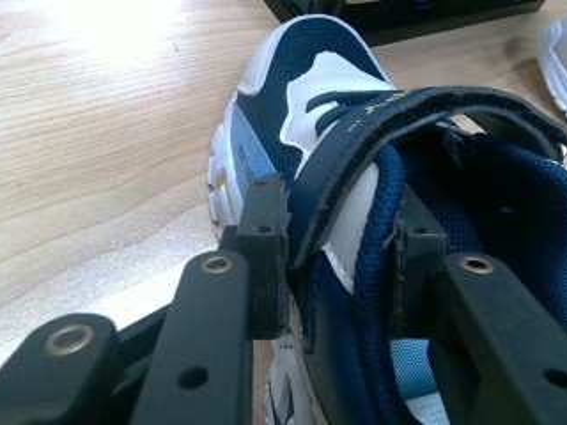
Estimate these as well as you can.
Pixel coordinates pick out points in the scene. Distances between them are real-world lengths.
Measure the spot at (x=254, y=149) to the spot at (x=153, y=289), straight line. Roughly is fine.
7 centimetres
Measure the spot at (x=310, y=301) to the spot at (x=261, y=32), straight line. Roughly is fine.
20 centimetres
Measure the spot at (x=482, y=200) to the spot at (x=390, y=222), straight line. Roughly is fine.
4 centimetres
